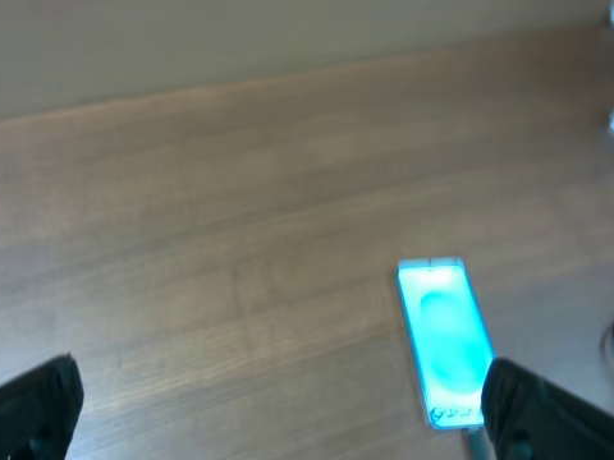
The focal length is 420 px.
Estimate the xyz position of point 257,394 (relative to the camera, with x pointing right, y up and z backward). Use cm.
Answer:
(-4.1, -13.6, -34.0)

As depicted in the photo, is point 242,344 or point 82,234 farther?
point 82,234

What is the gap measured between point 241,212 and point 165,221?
0.078m

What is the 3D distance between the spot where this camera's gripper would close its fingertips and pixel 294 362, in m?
0.274

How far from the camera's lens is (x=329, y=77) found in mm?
562

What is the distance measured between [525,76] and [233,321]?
0.536 meters

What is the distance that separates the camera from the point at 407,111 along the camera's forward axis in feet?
1.771

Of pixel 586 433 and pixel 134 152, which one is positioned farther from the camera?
pixel 134 152

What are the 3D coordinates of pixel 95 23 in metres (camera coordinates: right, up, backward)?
(-0.230, 0.225, -0.438)

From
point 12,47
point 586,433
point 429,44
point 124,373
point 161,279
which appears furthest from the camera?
point 429,44

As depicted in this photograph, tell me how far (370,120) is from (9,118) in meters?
0.435

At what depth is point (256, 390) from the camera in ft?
1.120

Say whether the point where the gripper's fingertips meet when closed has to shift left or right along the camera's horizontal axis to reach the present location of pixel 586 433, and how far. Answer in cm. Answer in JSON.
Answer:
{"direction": "right", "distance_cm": 4.9}

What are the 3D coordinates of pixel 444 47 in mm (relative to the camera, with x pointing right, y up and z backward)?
(202, 269, -620)

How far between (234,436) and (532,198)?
40.3 cm

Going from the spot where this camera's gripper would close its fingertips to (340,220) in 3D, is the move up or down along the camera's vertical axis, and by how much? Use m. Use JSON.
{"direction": "up", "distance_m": 0.044}

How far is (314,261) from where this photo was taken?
411 millimetres

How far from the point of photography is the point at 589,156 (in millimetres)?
526

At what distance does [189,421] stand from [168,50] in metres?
0.414

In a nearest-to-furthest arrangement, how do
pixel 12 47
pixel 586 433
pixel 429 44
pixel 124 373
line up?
pixel 586 433 → pixel 124 373 → pixel 12 47 → pixel 429 44

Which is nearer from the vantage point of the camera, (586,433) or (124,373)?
(586,433)

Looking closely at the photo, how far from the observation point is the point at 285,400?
339 millimetres

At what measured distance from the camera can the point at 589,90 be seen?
1.958ft

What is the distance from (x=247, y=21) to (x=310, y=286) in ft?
1.093

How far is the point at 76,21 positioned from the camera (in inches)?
16.88

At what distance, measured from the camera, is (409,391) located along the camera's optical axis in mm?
353

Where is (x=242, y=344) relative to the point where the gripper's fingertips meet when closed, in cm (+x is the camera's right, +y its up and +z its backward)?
(-5.2, -6.6, -26.5)
